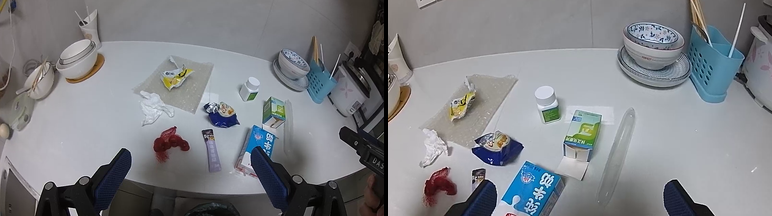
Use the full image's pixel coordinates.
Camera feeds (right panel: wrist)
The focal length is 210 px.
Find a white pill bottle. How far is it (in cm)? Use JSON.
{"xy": [547, 104], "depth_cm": 37.7}
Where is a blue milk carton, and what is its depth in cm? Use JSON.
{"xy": [533, 199], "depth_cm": 27.7}
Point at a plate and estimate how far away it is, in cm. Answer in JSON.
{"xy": [657, 78], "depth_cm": 42.2}
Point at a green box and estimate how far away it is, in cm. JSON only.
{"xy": [584, 133], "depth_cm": 33.7}
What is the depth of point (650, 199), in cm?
30.5
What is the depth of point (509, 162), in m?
0.363
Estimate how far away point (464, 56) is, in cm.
60.6
